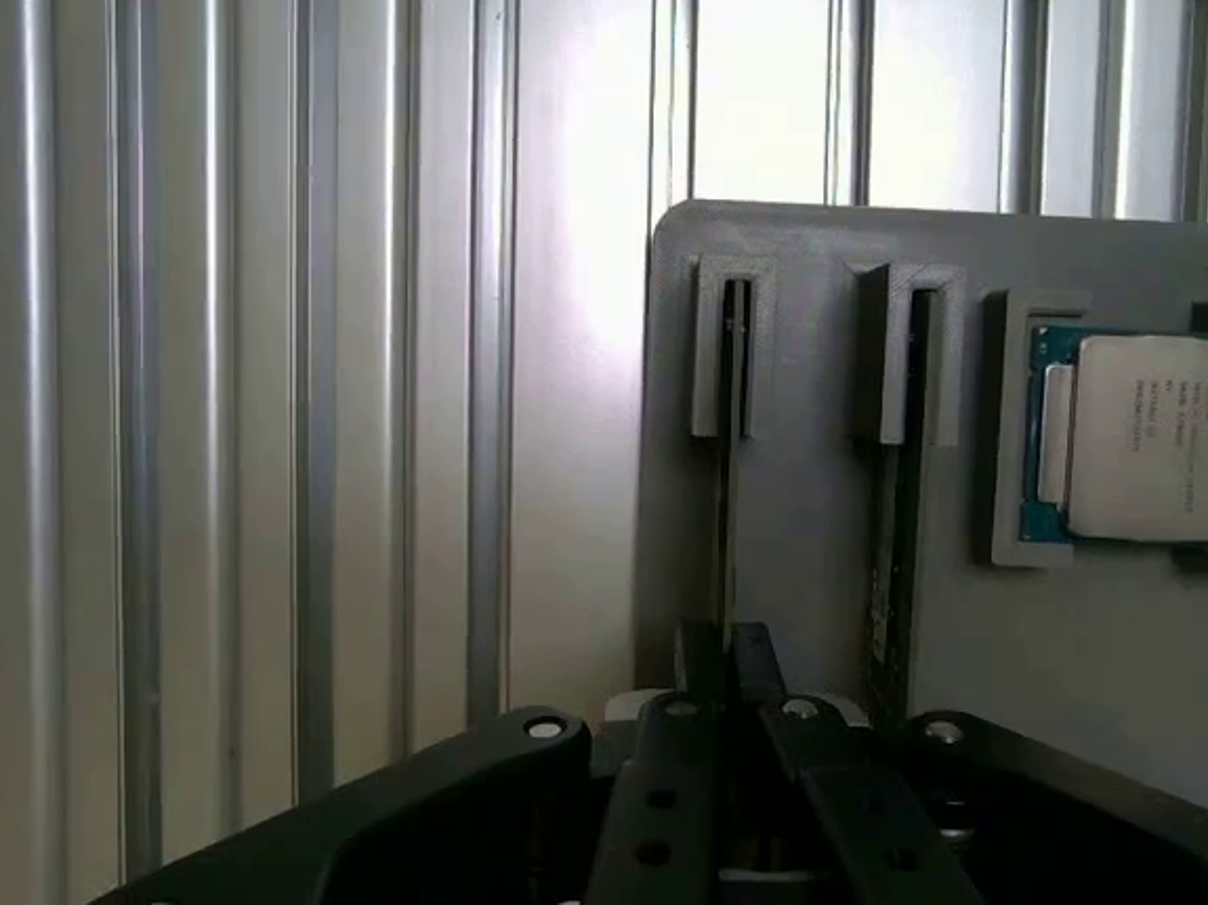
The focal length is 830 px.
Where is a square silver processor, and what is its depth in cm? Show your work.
Location: (1162, 402)
Edge pixels: (1157, 337), (1157, 540)
Apparent size = 540 − 337 = 203 px
True size ≈ 4.2 cm
Distance = focal length × true size / apparent size = 830 × 4.2 / 203 = 17.2 cm
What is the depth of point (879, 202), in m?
0.186
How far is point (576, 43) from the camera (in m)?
0.184
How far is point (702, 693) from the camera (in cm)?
11.7
